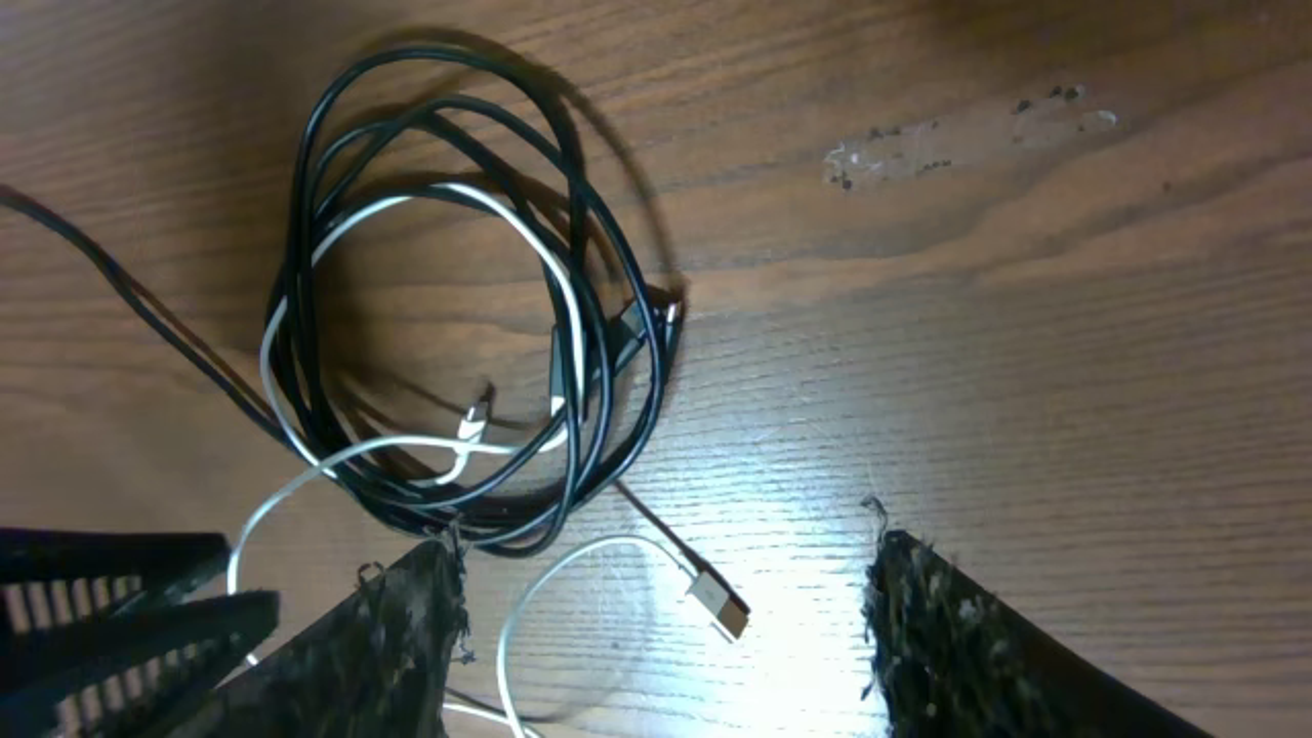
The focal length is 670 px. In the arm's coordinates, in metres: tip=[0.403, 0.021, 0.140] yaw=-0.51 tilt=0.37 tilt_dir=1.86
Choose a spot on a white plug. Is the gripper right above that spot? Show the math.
White plug: pixel (714, 601)
Where the gripper would land: (764, 395)
Error right in the picture: about -0.016 m
Error up in the picture: about -0.084 m
Picture right, in the arm's axes = (cos(yaw), sin(yaw)) = (cos(-0.51), sin(-0.51)) = (0.873, -0.488)
Picture up, in the arm's axes = (-sin(yaw), cos(yaw)) = (0.488, 0.873)
Move = error right * picture right + error up * picture up = -0.016 * (0.873, -0.488) + (-0.084) * (0.488, 0.873) = (-0.055, -0.066) m
New position = tip + move = (0.403, 0.021) + (-0.055, -0.066) = (0.348, -0.045) m
Distance to move = sqrt((-0.055)^2 + (-0.066)^2) = 0.086 m
Lined up (within 0.02 m)? 0.086 >= 0.02, so no
